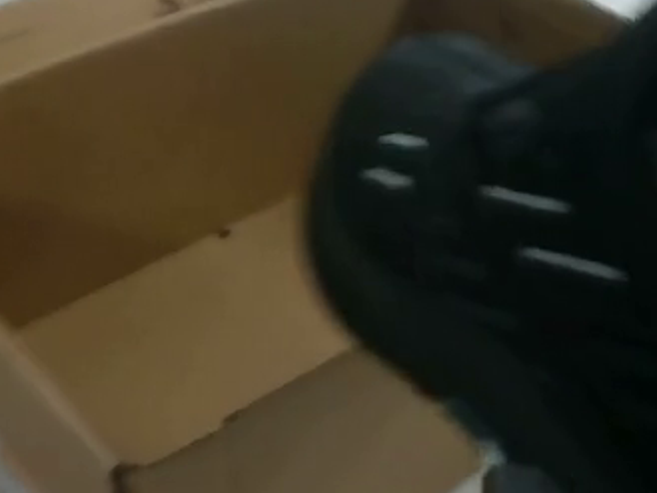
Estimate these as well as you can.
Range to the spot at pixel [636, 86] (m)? 0.253 m
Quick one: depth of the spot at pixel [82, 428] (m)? 0.365 m
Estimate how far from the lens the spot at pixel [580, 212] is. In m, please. 0.256 m
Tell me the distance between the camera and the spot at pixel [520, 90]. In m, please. 0.282 m
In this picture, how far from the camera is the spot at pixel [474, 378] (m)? 0.270 m
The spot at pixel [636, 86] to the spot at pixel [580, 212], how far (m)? 0.028 m
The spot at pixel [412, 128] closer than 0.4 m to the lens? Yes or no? yes
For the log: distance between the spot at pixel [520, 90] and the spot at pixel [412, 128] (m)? 0.035 m
